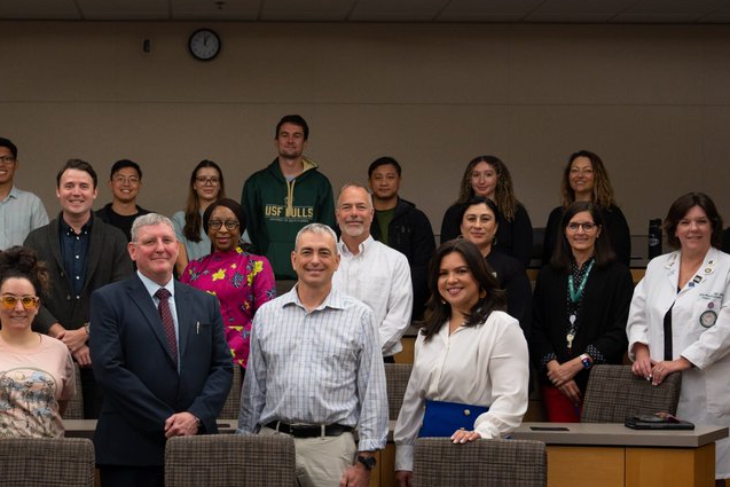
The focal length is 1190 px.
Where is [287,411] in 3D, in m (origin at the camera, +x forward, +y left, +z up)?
(3.99, 0.26, -0.57)

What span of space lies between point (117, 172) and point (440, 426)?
2.75 meters

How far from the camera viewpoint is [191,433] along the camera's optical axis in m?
3.87

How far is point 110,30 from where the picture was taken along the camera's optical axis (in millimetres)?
9759

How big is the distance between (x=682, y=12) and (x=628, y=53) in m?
0.69

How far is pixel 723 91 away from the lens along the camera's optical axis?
10.3m

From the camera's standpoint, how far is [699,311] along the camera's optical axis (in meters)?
5.39

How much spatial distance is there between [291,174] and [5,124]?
409 cm

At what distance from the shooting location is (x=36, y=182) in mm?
9722

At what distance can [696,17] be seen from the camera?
9.91m

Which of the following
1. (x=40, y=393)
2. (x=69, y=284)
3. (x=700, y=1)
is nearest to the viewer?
(x=40, y=393)

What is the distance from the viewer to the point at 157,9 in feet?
30.4

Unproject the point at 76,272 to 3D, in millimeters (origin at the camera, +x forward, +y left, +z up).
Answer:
(5055, 1250, -124)

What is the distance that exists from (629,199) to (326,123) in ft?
8.69

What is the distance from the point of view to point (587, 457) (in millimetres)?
4658

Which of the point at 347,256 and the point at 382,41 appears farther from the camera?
the point at 382,41

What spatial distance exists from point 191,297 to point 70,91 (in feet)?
20.4

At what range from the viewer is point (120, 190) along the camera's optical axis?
6172 mm

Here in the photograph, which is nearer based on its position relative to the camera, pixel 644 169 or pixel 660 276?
pixel 660 276

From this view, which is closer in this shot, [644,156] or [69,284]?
[69,284]

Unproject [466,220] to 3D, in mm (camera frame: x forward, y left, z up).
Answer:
(5413, -455, 103)

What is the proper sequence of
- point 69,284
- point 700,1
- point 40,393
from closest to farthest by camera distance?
1. point 40,393
2. point 69,284
3. point 700,1

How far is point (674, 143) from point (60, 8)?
205 inches
